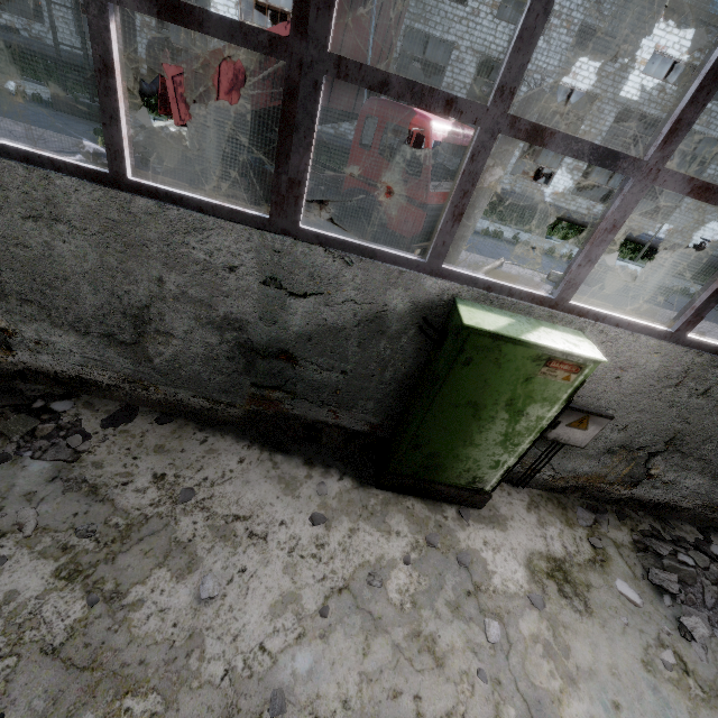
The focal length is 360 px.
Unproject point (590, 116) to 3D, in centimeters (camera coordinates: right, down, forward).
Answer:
(1395, -1463, 2162)

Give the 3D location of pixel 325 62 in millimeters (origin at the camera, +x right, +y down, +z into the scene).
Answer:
(-224, -2010, 2432)

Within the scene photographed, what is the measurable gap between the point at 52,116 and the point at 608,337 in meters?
19.1

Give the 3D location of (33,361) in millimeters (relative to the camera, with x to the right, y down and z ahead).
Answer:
(-3734, 32, 4113)

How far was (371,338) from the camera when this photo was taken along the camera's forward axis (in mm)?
3705

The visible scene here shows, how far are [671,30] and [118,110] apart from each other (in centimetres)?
2945

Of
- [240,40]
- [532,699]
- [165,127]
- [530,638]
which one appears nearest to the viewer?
[240,40]

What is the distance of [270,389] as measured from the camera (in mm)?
4203

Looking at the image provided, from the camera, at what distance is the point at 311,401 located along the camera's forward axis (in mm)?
4281

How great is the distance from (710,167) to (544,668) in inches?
1271

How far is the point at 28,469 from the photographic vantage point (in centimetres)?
357

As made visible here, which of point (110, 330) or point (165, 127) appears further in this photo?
point (165, 127)

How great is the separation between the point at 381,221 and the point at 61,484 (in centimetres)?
733

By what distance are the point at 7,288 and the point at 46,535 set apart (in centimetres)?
240

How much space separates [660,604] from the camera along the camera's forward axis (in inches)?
167

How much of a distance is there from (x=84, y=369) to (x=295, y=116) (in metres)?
3.64

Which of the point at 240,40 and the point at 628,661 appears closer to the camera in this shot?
the point at 240,40

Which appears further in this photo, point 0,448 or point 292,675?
point 0,448

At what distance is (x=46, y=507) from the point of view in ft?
11.0

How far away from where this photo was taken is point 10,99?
535 inches

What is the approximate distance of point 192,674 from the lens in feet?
9.01

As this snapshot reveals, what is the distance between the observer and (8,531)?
314 centimetres

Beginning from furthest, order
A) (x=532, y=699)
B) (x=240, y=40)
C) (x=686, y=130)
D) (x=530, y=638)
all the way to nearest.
(x=530, y=638), (x=532, y=699), (x=686, y=130), (x=240, y=40)
